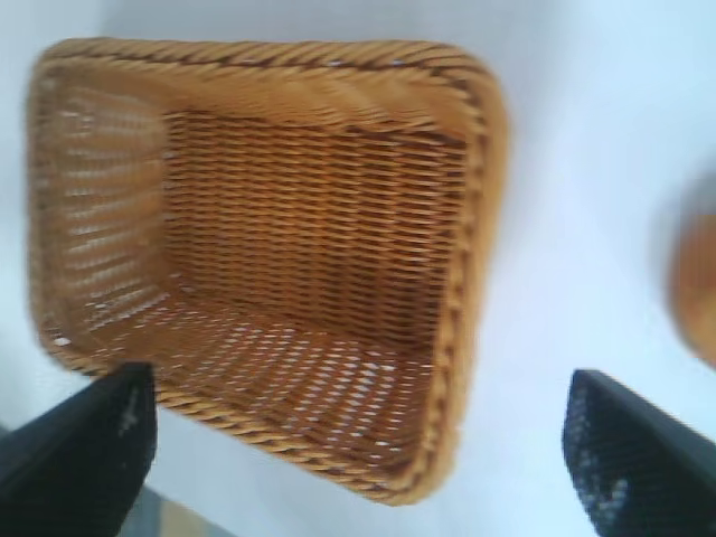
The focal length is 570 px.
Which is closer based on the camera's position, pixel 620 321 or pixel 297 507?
pixel 620 321

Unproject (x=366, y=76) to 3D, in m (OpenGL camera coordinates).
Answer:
(0.002, 0.069, -0.222)

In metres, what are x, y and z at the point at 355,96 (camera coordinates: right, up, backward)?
(-0.003, 0.073, -0.264)

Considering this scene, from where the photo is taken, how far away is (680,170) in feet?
0.837

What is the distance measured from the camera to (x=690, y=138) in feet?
0.824

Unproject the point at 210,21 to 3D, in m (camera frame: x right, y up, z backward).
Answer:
(-0.092, 0.144, -0.354)

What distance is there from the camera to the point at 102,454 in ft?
0.322

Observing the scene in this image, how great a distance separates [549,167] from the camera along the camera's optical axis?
0.279 metres

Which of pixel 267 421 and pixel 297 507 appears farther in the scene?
pixel 297 507

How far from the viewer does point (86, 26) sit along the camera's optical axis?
402 millimetres

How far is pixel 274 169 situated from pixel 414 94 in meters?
0.135

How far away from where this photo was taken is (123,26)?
38.6 centimetres

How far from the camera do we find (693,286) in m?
0.227

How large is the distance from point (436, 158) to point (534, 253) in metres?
0.069

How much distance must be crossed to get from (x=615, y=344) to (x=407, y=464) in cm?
12.1

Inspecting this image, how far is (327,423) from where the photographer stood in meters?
0.281

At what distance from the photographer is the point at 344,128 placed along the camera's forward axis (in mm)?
315

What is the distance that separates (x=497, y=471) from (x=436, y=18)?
0.246 metres

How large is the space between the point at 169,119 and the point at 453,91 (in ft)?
0.792

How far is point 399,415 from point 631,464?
0.189 metres

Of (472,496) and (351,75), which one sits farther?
(472,496)
